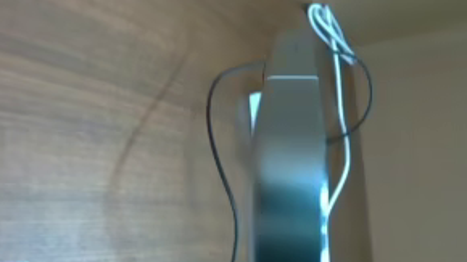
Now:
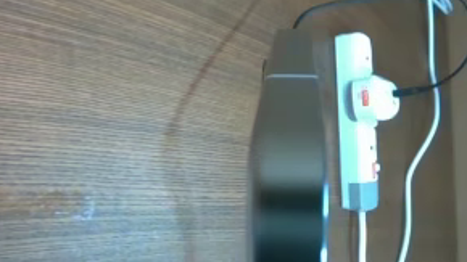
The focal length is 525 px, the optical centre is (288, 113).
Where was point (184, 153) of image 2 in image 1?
[112, 218]
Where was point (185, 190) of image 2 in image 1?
[115, 253]
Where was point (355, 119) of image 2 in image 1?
hidden
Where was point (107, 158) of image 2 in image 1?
[38, 230]
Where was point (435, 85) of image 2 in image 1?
[345, 134]
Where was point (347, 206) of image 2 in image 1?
hidden
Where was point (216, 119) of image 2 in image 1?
[141, 184]
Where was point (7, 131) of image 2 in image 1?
out of view
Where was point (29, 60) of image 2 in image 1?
out of view
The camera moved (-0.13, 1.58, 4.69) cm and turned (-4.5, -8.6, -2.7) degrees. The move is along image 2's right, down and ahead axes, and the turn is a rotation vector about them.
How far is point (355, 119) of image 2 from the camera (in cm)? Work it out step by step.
Same point in image 1: hidden, so can't triangulate
Estimated depth ≈ 59.0 cm
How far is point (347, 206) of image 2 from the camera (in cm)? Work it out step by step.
Same point in image 1: hidden, so can't triangulate
Estimated depth ≈ 59.1 cm
